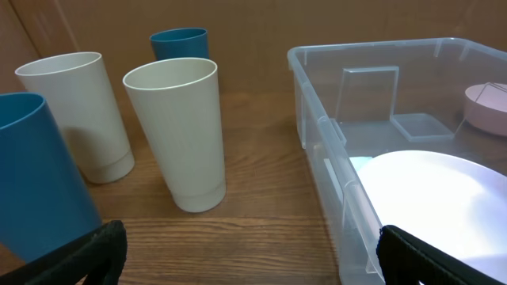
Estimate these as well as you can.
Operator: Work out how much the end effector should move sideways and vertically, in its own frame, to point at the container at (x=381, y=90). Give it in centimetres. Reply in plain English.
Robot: To line the gripper up with the container at (x=381, y=90) in its own frame, it should move 21.3 cm to the right and 3.8 cm down.
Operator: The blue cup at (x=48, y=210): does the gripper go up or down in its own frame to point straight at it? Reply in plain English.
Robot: For pointing at the blue cup at (x=48, y=210), the required vertical shift in the gripper's own frame is down.
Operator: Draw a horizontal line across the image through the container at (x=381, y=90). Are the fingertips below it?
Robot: Yes.
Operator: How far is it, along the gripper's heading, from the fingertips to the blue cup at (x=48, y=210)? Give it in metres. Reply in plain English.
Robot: Ignoring sideways offset, the blue cup at (x=48, y=210) is ahead of the fingertips along the tool axis by 0.099 m.
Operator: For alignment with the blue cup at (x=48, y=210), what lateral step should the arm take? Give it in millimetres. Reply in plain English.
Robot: The horizontal offset in the image from the tool tip to the blue cup at (x=48, y=210) is 176 mm to the left.
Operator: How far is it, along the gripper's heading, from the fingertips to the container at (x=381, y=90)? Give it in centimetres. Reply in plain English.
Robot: The axial distance from the jaws to the container at (x=381, y=90) is 35.5 cm.
